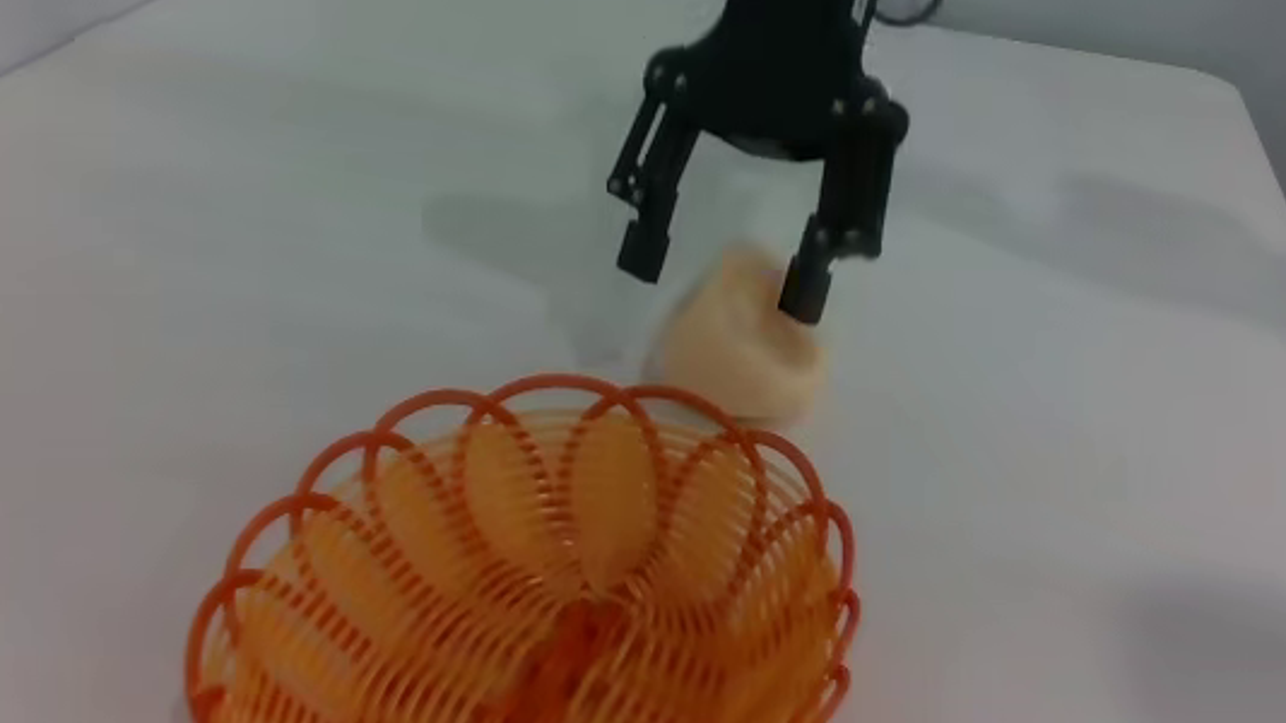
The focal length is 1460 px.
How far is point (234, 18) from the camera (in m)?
0.806
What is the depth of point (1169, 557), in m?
0.447
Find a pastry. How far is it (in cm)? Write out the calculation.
Pixel: (735, 343)
Edges: (677, 303), (823, 361)
Apparent size = √((823 - 677)² + (361 - 303)²) = 157 px
True size ≈ 5.2 cm
Depth = focal length · true size / apparent size = 1460 · 5.2 / 157 = 48.4 cm
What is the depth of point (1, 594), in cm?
38.6
